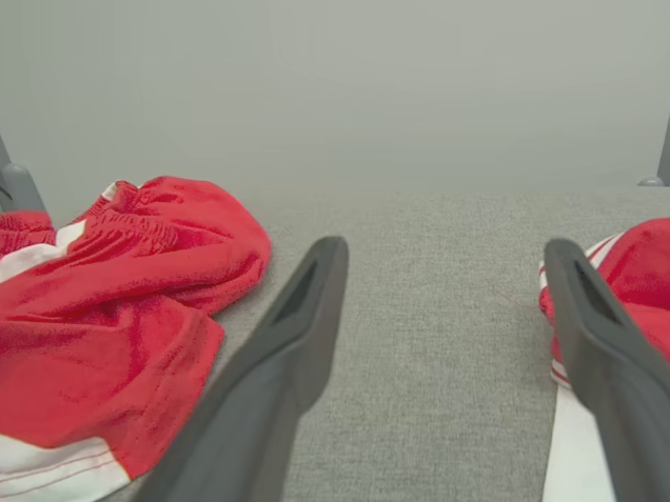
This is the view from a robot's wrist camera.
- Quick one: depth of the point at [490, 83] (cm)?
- 64.0 centimetres
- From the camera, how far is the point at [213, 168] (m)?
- 0.824 metres
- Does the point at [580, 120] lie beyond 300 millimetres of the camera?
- yes
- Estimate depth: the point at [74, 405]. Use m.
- 0.239 metres
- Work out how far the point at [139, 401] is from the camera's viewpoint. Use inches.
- 9.3 inches
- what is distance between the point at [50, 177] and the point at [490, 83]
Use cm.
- 69.9 centimetres
